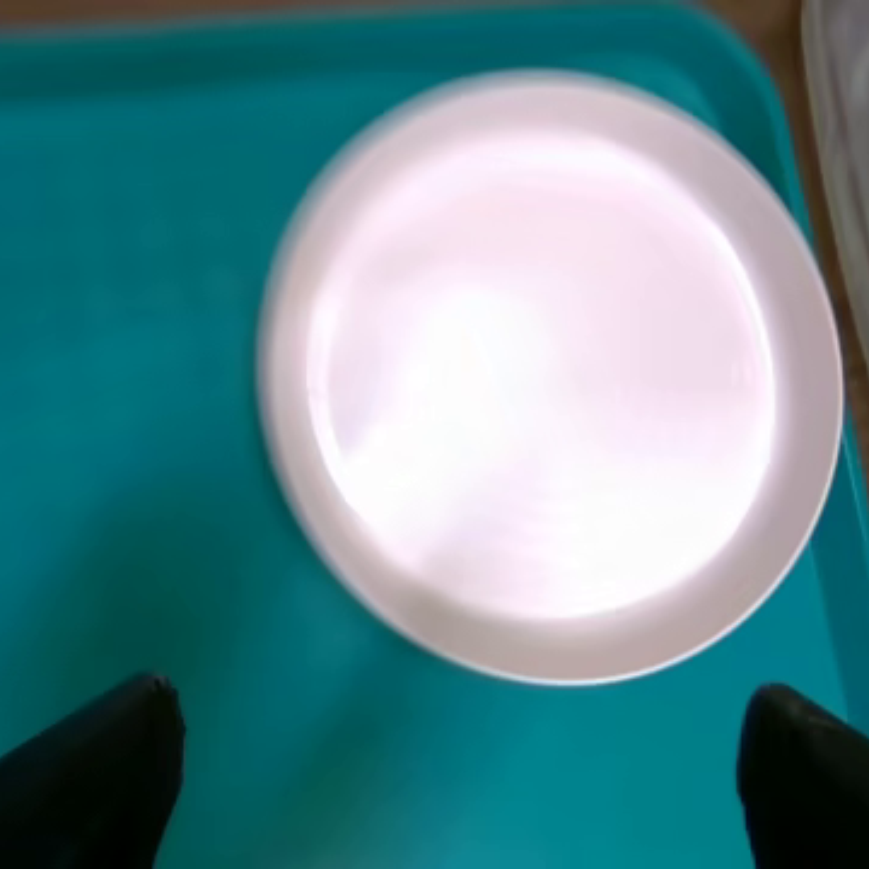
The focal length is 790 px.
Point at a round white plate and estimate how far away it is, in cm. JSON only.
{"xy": [549, 385], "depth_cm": 25.4}
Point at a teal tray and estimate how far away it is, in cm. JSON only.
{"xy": [44, 182], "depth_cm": 23.1}
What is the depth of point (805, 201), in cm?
28.8
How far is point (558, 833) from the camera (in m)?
0.248
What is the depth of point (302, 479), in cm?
21.8
